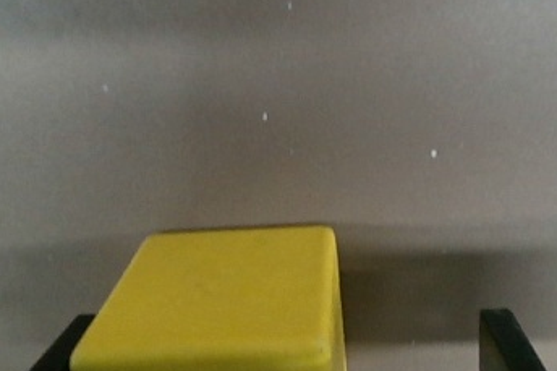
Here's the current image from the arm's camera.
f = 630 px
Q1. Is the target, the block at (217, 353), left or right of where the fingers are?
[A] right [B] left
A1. [B]

